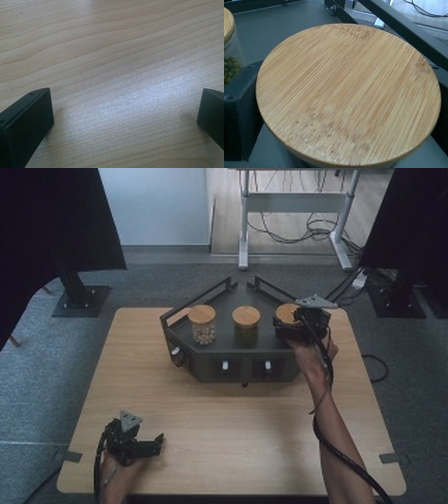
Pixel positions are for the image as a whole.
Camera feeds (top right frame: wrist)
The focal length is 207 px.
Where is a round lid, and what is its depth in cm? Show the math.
Location: (347, 90)
Edge pixels: (256, 97), (440, 97)
Apparent span = 440 − 256 = 184 px
Physical span ≈ 6.2 cm
Distance from the camera = focal length × physical span ÷ apparent span = 207 × 6.2 ÷ 184 = 7.0 cm
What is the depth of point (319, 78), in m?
0.076
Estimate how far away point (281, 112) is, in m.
0.065
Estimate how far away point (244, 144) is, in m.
0.071
